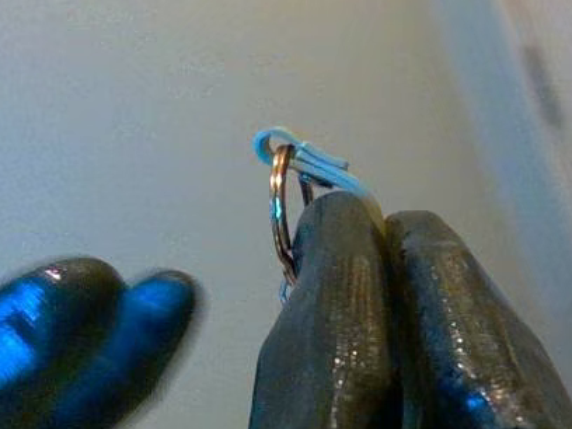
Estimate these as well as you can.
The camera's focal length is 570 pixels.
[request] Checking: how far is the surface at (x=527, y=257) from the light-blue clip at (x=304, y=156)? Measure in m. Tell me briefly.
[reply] Around 0.799 m, point to point.
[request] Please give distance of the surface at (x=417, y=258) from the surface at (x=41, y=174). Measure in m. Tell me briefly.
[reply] approx 0.510 m
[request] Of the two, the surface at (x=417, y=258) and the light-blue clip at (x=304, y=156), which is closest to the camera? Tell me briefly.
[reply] The surface at (x=417, y=258) is in front.
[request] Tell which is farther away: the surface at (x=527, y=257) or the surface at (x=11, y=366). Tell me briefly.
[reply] My answer is the surface at (x=527, y=257).
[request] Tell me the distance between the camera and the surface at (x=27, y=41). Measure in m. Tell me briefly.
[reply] Close to 0.538 m.
